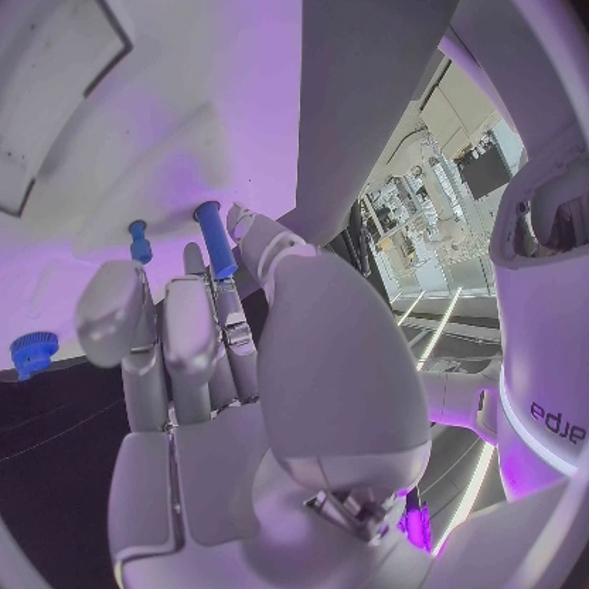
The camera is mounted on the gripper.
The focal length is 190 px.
Q: Estimate the true distance between the surface at (x=235, y=147) and the surface at (x=234, y=162). (in cm) Roughly is fine. Answer in JSON.
A: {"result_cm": 1}
Q: camera-to-surface at (x=191, y=218) minus camera-to-surface at (x=276, y=96) (cm)? Roughly is fine. Answer in JSON.
A: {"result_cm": 4}
Q: Depth estimate for the surface at (x=234, y=162), please. (in cm) Roughly is fine. Answer in JSON.
A: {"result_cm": 11}
Q: what is distance of the surface at (x=269, y=201) to the camera
(in cm) Roughly is fine. Answer in JSON.
A: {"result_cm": 19}
Q: Say the depth of the surface at (x=203, y=135). (in cm) Roughly is fine. Answer in JSON.
A: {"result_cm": 8}
Q: please estimate depth for the surface at (x=235, y=147)
(in cm) Roughly is fine. Answer in JSON.
A: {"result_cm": 10}
Q: camera to the surface at (x=324, y=155) distance pls
(in cm) Roughly is fine. Answer in JSON.
A: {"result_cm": 17}
